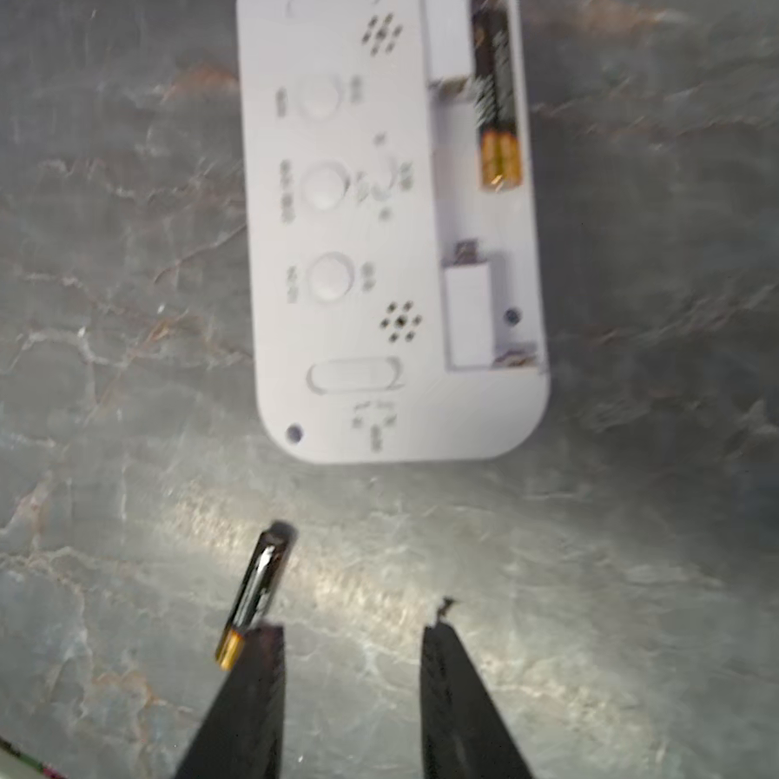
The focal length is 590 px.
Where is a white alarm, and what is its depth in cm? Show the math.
Position in the image: (403, 364)
Opposite edges: (246, 191), (532, 169)
Apparent size = √((532 − 246)² + (191 − 169)²) = 287 px
Actual size ≈ 7.5 cm
Depth = focal length × actual size / apparent size = 590 × 7.5 / 287 = 15.4 cm
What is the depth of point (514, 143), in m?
0.147
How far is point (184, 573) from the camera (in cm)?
20.9
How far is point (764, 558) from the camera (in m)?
0.170
